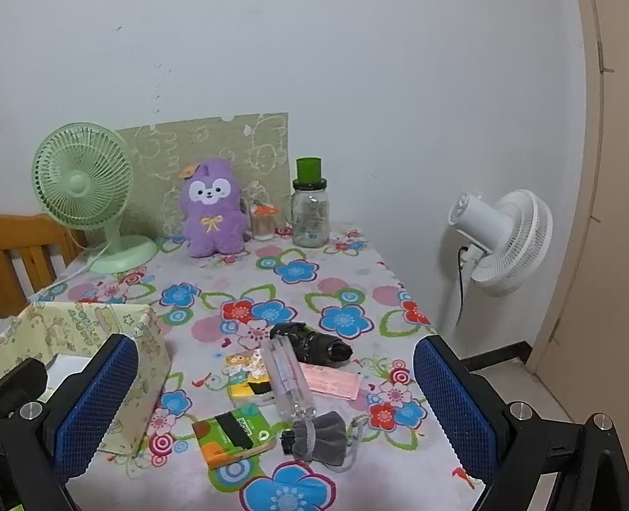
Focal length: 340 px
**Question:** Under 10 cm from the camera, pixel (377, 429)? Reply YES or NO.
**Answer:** NO

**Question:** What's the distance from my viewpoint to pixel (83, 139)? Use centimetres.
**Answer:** 48.1 cm

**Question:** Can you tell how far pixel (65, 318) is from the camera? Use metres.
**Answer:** 0.355 m

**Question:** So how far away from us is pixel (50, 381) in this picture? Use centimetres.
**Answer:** 33.3 cm

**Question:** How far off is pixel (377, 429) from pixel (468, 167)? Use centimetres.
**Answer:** 80.3 cm

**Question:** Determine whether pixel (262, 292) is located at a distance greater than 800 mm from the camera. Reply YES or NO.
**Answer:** NO

